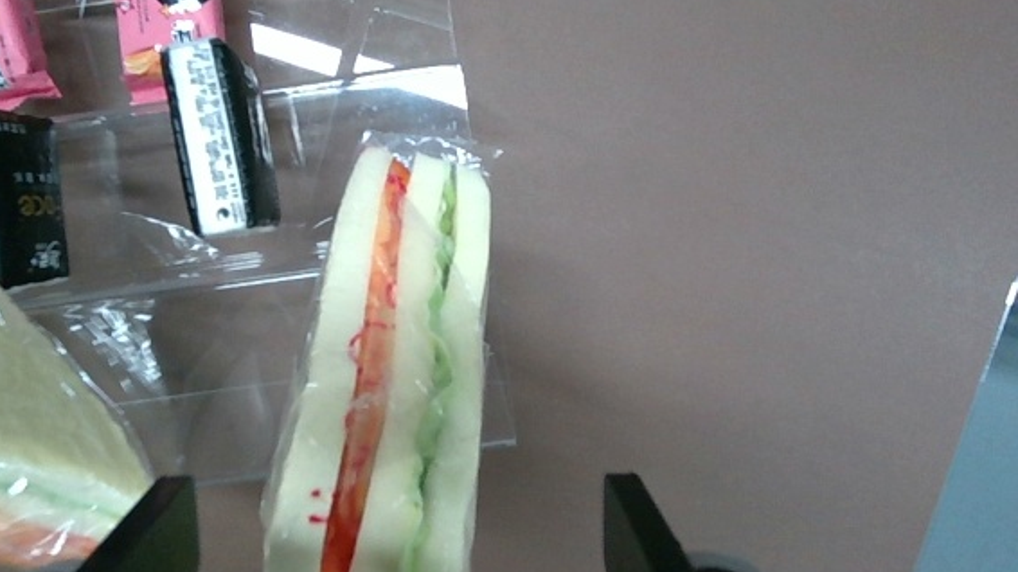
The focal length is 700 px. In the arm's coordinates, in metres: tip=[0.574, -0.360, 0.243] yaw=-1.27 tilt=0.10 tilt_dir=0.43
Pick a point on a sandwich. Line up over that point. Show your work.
Sandwich: pixel (391, 423)
Going straight down, the gripper lands at: (413, 450)
Error right in the image ~ -0.006 m
Error up in the image ~ 0.006 m
Image right, in the arm's axes = (cos(yaw), sin(yaw)) = (cos(-1.27), sin(-1.27)) = (0.296, -0.955)
Image up, in the arm's axes = (-sin(yaw), cos(yaw)) = (0.955, 0.296)
Move = error right * image right + error up * image up = -0.006 * (0.296, -0.955) + 0.006 * (0.955, 0.296) = (0.004, 0.008) m
Goal = tip + move = (0.574, -0.360) + (0.004, 0.008) = (0.578, -0.352) m
Length of the move = sqrt(0.004**2 + 0.008**2) = 0.009 m
Lined up to begin with (within 0.02 m)? 0.009 < 0.02, so yes
